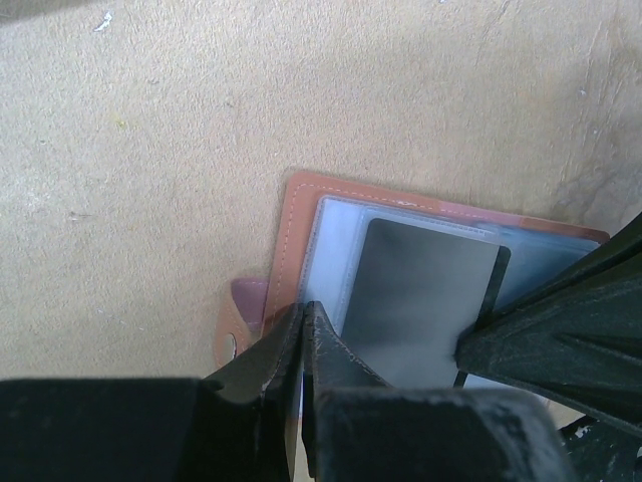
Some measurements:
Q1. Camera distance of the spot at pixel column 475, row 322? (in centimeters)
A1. I'd estimate 16.4 centimeters.

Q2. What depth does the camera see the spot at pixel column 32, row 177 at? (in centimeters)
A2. Roughly 12.1 centimeters from the viewpoint.

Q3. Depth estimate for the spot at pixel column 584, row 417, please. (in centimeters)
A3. 22.1 centimeters from the camera.

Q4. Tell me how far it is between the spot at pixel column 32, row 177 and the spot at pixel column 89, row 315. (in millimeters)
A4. It's about 49 millimeters.

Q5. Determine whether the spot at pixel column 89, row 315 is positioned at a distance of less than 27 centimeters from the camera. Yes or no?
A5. yes

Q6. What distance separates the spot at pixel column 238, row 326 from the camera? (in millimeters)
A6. That's 150 millimeters.

